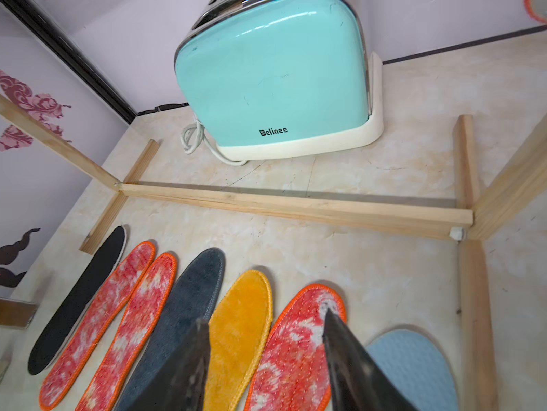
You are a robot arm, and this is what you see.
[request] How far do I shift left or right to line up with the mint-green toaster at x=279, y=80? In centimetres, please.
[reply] 1.4 centimetres to the right, more or less.
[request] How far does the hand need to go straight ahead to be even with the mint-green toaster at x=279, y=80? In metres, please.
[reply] 0.237 metres more.
